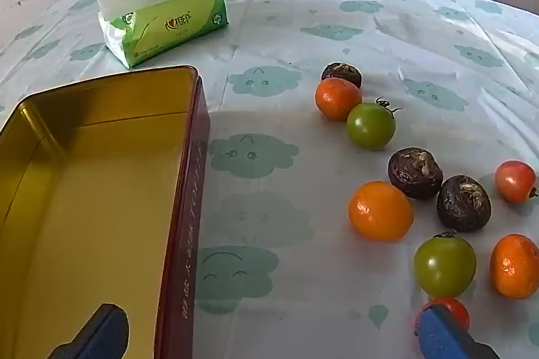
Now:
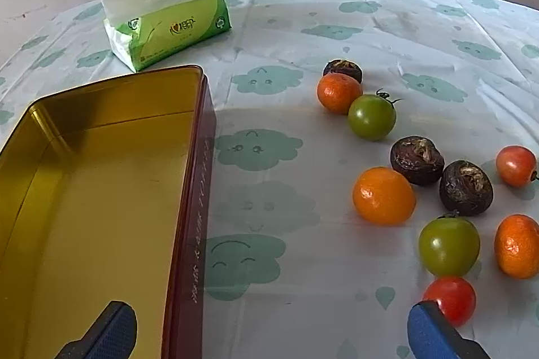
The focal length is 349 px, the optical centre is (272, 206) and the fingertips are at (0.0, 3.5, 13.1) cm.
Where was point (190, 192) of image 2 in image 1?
[182, 199]
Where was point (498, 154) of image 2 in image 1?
[497, 168]
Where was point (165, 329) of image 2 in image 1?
[156, 341]
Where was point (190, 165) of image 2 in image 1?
[182, 170]
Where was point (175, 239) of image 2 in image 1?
[167, 246]
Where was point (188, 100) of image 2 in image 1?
[182, 101]
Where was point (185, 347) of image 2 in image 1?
out of view
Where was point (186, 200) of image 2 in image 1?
[178, 207]
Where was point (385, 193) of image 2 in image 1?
[382, 208]
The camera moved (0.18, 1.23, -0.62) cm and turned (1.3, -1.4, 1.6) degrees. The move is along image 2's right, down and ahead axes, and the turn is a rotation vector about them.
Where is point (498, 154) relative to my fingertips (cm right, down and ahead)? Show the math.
In image 1: (497, 168)
Lens distortion: too large to triangulate
Estimated depth ≈ 22.6 cm
Right of the camera ≈ 17.4 cm
Down from the camera ≈ -4.0 cm
Offset = (right, down, depth) − fingertips = (17.4, -4.0, 22.6) − (0.0, 3.5, 13.1) = (17.4, -7.5, 9.5) cm
Is that point where the fingertips would close? no
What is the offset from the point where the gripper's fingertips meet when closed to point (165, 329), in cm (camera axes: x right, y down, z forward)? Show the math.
In image 1: (156, 341)
Lens distortion: too large to triangulate
Estimated depth ≈ 13.4 cm
Right of the camera ≈ -4.5 cm
Down from the camera ≈ 5.1 cm
Offset = (right, down, depth) − fingertips = (-4.5, 5.1, 13.4) − (0.0, 3.5, 13.1) = (-4.5, 1.6, 0.3) cm
Is that point where the fingertips would close? maybe
